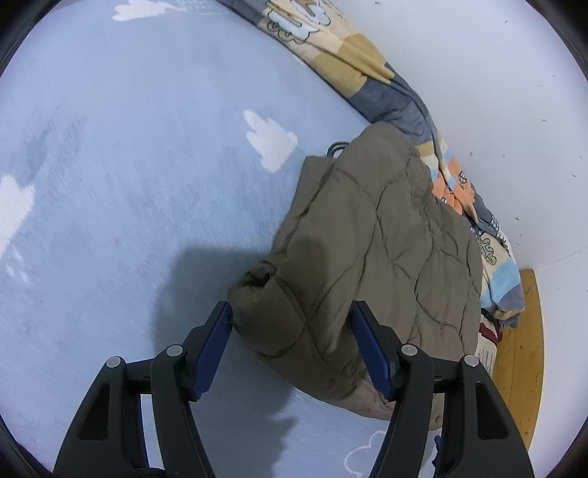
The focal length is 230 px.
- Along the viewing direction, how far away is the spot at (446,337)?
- 17.3cm from the camera.
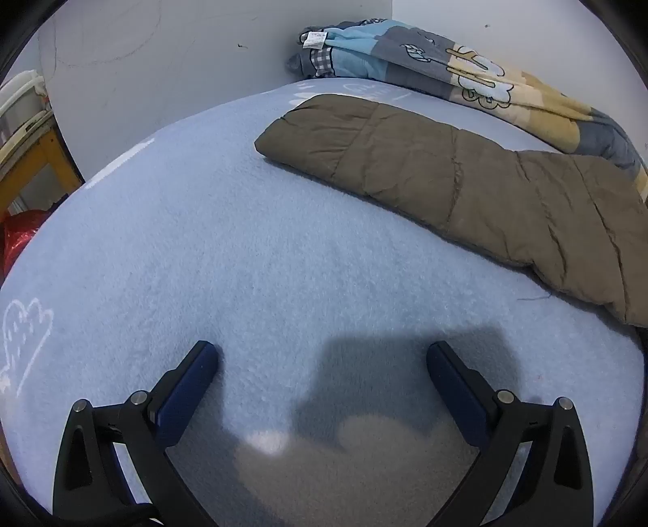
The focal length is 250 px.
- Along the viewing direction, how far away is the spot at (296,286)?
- 9.9cm from the camera.
